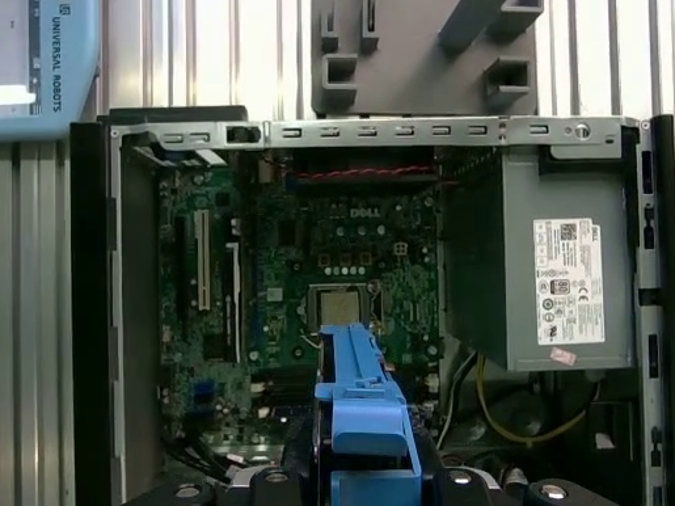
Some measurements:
Between pixel (412, 175) and pixel (21, 313), which is nearer the lens? Tell me briefly.
Answer:
Pixel (412, 175), I think.
I want to know how far pixel (535, 74) is from the camera. Measure in cm. Tell me briefly.
Answer:
Close to 47.8 cm.
Estimate the true distance between pixel (21, 313) and pixel (19, 451). Measure in cm. Tell me briefly.
Answer:
Close to 12.5 cm.
Pixel (362, 272) — depth in cm? Tell me briefly.
Answer:
45.3 cm from the camera.
From the camera, how far is pixel (216, 316) in cm? Tell me briefly.
Answer:
I'd say 45.2 cm.
Is the distance from the camera to pixel (473, 125) greater than the distance to pixel (19, 451)?
Answer:
no
